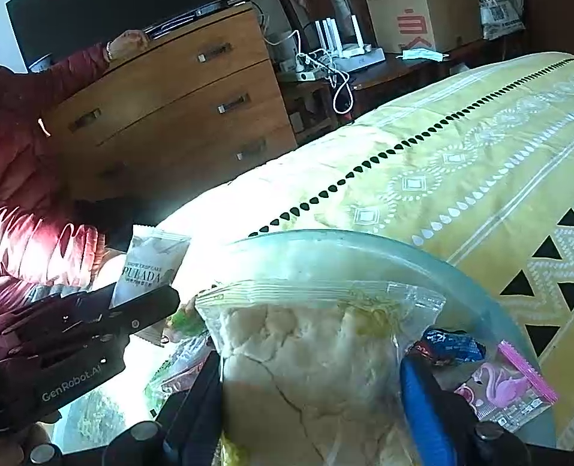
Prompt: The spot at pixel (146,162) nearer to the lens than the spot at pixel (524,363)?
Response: nope

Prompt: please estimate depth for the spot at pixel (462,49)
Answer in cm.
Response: 133.4 cm

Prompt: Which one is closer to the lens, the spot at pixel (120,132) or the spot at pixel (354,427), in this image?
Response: the spot at pixel (354,427)

